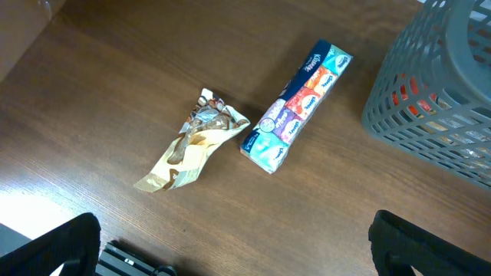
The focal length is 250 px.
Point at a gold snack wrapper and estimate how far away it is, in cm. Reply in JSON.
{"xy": [215, 123], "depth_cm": 43.2}
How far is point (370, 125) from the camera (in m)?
0.464
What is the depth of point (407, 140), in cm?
41.7
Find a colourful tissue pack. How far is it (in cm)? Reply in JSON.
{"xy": [266, 144], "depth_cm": 41.9}
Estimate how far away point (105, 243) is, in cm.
43.2
